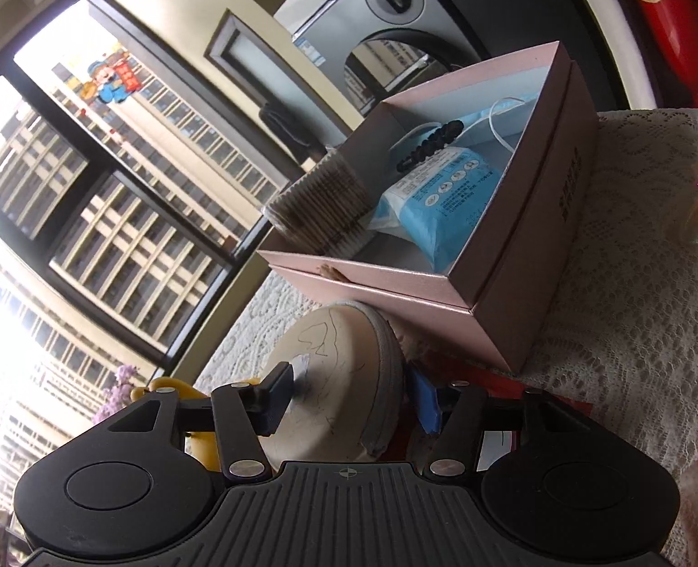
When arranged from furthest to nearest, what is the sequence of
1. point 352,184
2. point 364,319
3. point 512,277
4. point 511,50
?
point 511,50, point 352,184, point 364,319, point 512,277

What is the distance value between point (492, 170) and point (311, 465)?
16.6 cm

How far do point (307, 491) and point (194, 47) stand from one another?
202.3cm

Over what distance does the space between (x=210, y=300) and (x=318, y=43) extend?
4.516 ft

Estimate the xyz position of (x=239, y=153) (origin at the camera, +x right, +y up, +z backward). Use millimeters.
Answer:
(-648, 775, -1855)

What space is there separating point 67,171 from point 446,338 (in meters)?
1.948

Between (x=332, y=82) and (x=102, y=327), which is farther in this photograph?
(x=102, y=327)

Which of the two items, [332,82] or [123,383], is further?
[123,383]

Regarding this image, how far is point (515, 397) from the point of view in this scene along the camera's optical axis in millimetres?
126

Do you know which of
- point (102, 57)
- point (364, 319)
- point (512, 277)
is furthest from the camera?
point (102, 57)

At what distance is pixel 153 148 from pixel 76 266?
759 millimetres

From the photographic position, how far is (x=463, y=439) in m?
0.067

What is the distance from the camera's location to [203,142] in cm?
171.4

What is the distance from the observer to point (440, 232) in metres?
0.163

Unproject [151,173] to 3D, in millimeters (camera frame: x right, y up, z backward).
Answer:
(-1061, 593, -1541)

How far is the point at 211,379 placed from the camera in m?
0.339

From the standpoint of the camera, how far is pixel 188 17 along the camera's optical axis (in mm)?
1159

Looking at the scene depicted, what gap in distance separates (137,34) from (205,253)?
1458 mm

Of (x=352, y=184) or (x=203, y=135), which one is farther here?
(x=203, y=135)

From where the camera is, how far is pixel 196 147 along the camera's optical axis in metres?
1.690

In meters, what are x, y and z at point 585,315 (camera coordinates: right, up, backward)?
(0.105, -0.014, -0.125)

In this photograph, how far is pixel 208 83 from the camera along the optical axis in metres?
1.593

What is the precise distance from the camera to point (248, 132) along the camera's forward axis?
1802mm
